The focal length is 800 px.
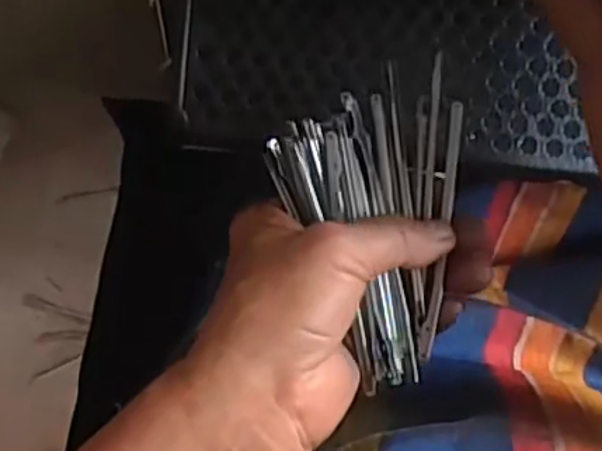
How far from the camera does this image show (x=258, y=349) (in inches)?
10.66

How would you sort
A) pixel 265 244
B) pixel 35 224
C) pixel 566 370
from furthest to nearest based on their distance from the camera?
1. pixel 35 224
2. pixel 566 370
3. pixel 265 244

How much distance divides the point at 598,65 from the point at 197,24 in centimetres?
17.2

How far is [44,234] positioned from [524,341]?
0.673 meters

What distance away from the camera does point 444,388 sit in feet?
1.161

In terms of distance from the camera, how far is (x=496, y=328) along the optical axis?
41.2cm

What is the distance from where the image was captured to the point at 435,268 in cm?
32.8

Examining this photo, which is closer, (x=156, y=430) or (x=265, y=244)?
(x=156, y=430)

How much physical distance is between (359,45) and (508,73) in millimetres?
68

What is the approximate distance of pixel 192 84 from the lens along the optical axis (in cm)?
35.8

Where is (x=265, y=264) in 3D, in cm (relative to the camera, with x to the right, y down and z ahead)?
(-1.3, 1.4, 29.0)

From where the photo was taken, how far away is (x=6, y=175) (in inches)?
36.81

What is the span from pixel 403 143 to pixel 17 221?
2.358 ft

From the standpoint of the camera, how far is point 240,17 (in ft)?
1.153

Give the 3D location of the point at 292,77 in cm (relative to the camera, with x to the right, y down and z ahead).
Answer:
(-0.4, -6.7, 35.8)

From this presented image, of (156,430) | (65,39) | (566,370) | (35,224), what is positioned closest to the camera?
(156,430)

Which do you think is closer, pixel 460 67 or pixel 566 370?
pixel 460 67

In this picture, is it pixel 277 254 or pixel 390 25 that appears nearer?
pixel 277 254

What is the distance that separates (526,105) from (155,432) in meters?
0.217

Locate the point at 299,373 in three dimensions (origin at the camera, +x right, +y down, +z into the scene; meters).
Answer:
(-0.001, 0.052, 0.279)

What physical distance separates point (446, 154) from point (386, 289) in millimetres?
60

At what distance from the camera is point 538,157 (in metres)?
0.364

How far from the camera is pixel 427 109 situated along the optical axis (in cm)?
32.5
